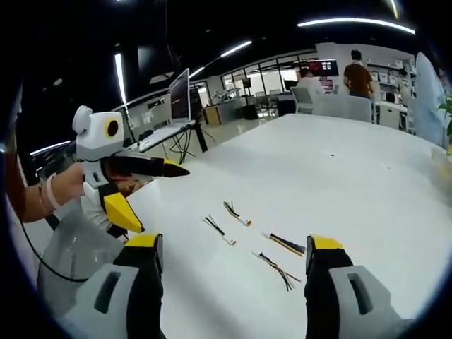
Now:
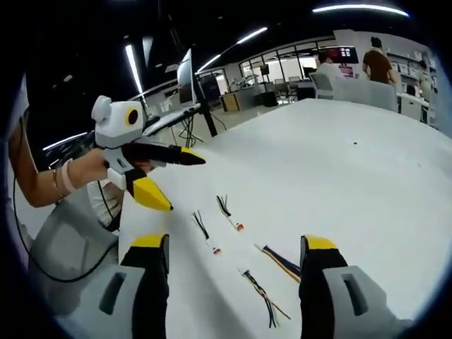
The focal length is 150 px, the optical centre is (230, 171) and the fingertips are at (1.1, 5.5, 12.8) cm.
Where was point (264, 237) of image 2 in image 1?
[270, 228]
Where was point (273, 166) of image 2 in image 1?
[267, 176]
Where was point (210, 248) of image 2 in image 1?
[227, 241]
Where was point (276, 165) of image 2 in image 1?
[269, 175]
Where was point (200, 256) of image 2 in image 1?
[220, 248]
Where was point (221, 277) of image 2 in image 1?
[240, 260]
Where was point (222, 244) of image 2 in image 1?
[237, 237]
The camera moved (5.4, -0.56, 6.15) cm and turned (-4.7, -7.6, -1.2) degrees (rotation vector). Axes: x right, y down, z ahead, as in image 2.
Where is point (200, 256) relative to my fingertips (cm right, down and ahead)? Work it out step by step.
Match in image 1: (220, 248)
Lens distortion: too large to triangulate
Depth ≈ 18.3 cm
Right of the camera ≈ -4.2 cm
Down from the camera ≈ 12.0 cm
Offset = (right, down, depth) - fingertips = (-4.2, 12.0, 18.3) - (1.1, 5.5, 12.8) = (-5.3, 6.5, 5.5) cm
If I closed now, would that point be between the fingertips? no
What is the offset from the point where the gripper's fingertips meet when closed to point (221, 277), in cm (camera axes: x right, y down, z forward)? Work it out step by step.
Match in image 1: (240, 260)
Lens distortion: too large to triangulate
Depth ≈ 15.0 cm
Right of the camera ≈ -1.1 cm
Down from the camera ≈ 13.0 cm
Offset = (right, down, depth) - fingertips = (-1.1, 13.0, 15.0) - (1.1, 5.5, 12.8) = (-2.2, 7.5, 2.2) cm
If I closed now, would that point be between the fingertips? no
